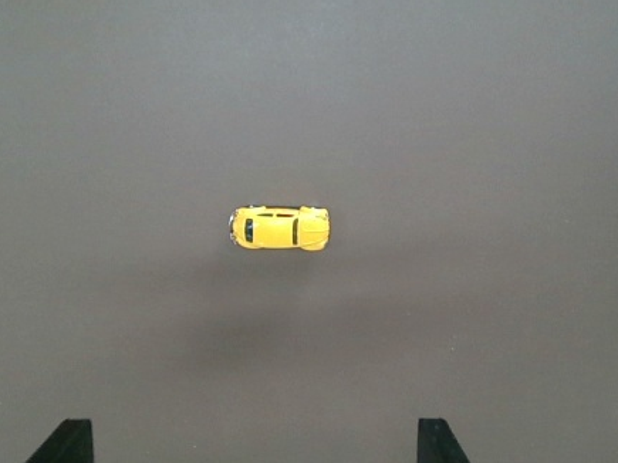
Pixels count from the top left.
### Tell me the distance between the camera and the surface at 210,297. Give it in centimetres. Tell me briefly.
64 cm, roughly.

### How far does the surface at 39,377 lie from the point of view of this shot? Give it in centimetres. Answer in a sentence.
The camera is 65 cm from the surface at 39,377.

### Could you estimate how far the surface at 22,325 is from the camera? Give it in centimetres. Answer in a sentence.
I'd estimate 64 cm.

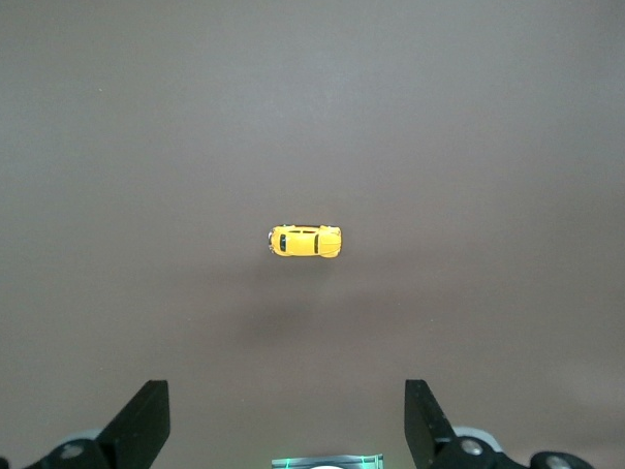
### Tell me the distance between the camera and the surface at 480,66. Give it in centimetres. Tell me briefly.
58 cm, roughly.

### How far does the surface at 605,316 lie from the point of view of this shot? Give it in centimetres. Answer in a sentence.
The camera is 64 cm from the surface at 605,316.

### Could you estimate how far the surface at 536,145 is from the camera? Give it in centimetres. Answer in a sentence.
I'd estimate 60 cm.

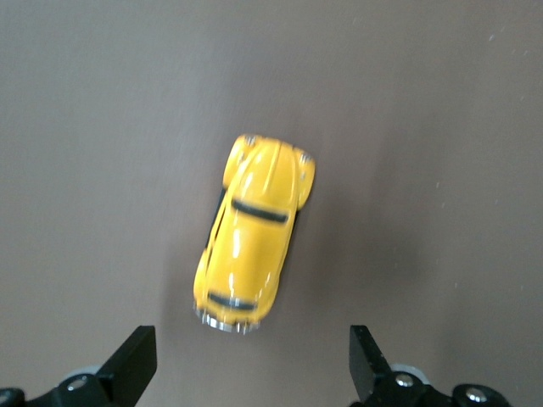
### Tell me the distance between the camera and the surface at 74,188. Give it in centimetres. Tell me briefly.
19 cm, roughly.

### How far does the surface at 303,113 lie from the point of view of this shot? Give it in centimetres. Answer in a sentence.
The camera is 19 cm from the surface at 303,113.

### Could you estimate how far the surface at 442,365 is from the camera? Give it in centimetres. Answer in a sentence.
I'd estimate 21 cm.

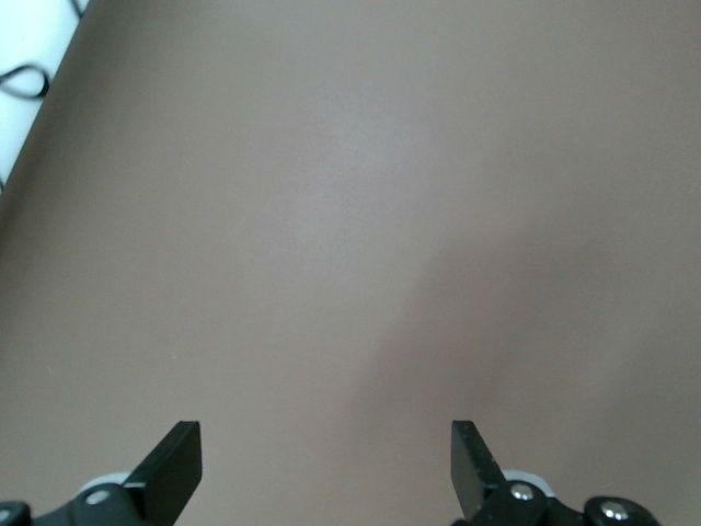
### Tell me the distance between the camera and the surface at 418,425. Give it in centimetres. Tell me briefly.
49 cm, roughly.

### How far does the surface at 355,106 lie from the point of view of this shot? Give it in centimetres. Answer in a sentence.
The camera is 47 cm from the surface at 355,106.

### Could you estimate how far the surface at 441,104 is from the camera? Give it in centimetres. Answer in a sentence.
I'd estimate 46 cm.

